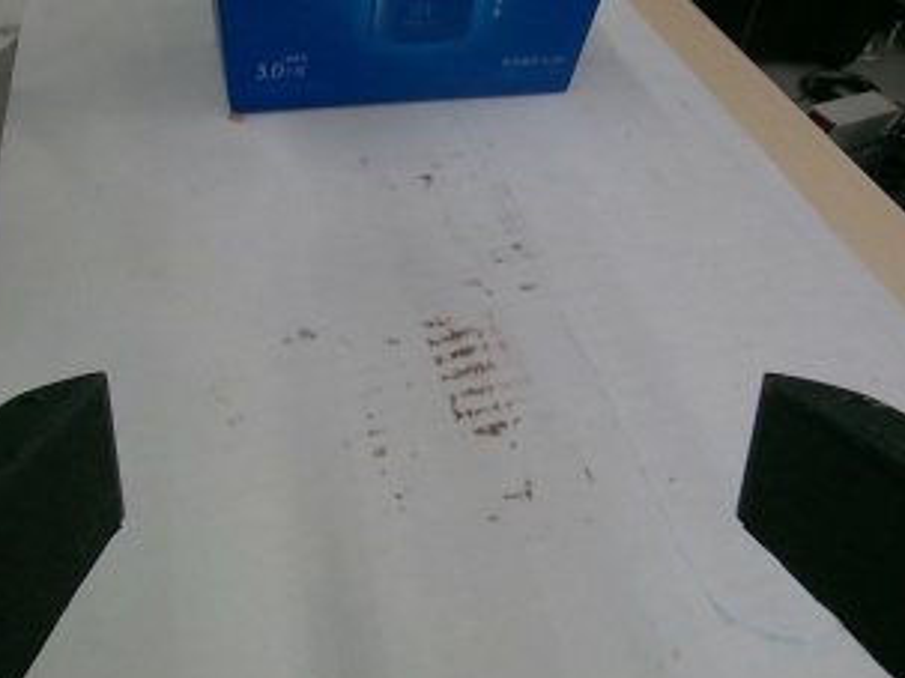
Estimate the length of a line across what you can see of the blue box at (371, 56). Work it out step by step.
True size: about 24.3 cm
Edges: (222, 56), (577, 56)
Size in the image = 577 - 222 = 355 px
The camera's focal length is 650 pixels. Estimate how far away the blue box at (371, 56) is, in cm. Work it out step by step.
Distance from the camera = focal length * true size / size in the image = 650 * 24.3 / 355 = 44.5 cm
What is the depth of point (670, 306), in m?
0.357
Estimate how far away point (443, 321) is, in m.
0.339
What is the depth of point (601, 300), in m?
0.356
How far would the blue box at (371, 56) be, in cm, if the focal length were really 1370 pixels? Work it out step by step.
Distance from the camera = focal length * true size / size in the image = 1370 * 24.3 / 355 = 93.8 cm
